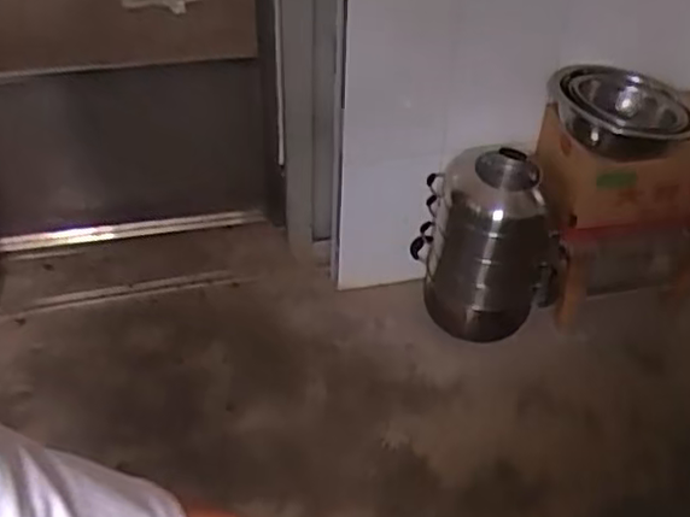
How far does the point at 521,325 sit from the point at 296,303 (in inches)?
22.36

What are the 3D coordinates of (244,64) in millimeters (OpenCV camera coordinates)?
(-236, -455, 1864)

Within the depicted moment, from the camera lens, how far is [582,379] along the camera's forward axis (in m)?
1.77

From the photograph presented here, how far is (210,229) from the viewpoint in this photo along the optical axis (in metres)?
2.05

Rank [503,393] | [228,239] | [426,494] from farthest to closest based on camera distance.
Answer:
[228,239], [503,393], [426,494]

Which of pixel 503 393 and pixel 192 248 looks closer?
pixel 503 393

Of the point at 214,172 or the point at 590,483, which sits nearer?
the point at 590,483

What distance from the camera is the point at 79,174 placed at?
193.0 cm

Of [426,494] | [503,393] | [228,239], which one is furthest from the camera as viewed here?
[228,239]

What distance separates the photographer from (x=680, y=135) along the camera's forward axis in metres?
1.64

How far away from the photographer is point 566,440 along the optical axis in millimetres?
1677

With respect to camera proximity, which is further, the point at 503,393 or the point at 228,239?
the point at 228,239

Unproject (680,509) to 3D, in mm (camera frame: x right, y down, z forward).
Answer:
(689, 513, 1510)

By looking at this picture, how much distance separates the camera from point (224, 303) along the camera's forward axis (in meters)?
1.89

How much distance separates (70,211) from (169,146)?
293 mm

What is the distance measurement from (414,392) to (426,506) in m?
0.32

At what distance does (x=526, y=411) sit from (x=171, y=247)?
998 mm

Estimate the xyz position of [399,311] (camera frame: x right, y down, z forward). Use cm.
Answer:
(13.7, 13.3, 190.7)

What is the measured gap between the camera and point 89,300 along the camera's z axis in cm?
184.8

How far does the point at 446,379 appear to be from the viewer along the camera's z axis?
1.76 m

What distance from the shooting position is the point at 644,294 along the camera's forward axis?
1932 millimetres

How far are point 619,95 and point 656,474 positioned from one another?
2.837 feet

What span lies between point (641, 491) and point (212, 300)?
1075mm
